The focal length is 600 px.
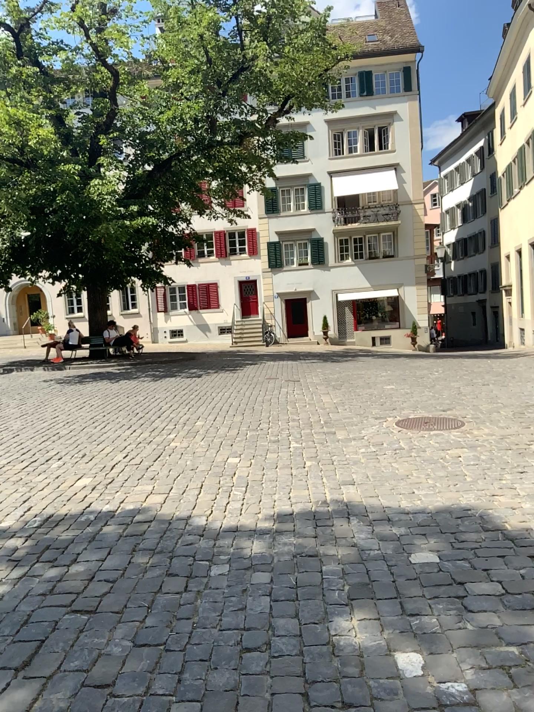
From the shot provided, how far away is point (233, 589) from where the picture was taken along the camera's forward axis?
3.18 m

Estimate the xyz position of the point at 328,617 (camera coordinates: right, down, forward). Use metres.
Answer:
(0.29, 1.27, 2.87)

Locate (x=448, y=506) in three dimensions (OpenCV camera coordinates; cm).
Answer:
(127, 107, 420)

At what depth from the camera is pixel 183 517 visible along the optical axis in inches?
170

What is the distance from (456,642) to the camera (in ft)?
8.58

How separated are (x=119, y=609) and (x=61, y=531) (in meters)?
1.35

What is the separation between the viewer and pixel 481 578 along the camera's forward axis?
124 inches

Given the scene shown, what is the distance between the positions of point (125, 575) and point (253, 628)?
3.21ft

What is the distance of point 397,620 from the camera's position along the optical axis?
2816 millimetres

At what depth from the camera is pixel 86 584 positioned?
3.35m

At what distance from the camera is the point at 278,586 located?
319 centimetres

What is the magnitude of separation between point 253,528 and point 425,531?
113 centimetres

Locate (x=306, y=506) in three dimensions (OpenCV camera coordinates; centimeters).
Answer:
(28, 112, 439)

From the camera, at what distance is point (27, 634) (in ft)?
9.35

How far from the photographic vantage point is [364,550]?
3588 mm
